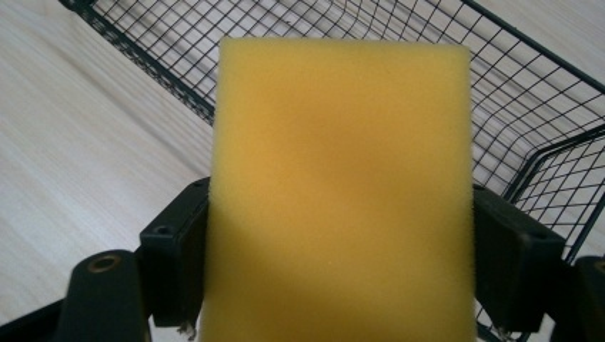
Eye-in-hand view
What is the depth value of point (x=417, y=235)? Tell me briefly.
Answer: Roughly 74 millimeters.
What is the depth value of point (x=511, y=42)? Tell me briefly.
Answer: Roughly 253 millimeters.
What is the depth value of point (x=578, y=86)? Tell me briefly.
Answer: Roughly 247 millimeters.
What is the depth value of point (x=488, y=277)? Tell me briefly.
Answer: Roughly 73 millimeters.
